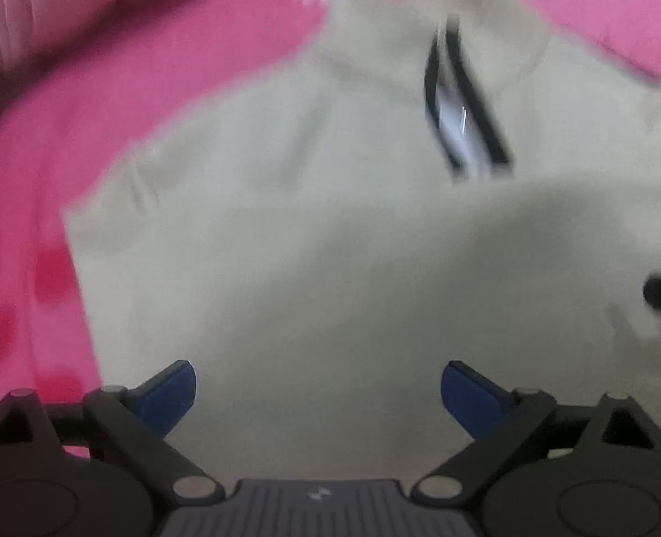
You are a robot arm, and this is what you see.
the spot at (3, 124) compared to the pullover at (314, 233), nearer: pullover at (314, 233)
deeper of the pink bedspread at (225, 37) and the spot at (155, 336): pink bedspread at (225, 37)
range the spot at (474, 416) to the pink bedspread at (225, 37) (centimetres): 29.1
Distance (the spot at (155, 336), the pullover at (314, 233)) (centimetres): 9.0
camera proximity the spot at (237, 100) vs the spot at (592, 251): spot at (592, 251)
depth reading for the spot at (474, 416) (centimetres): 11.3
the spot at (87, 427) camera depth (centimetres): 7.9
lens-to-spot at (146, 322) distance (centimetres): 18.4
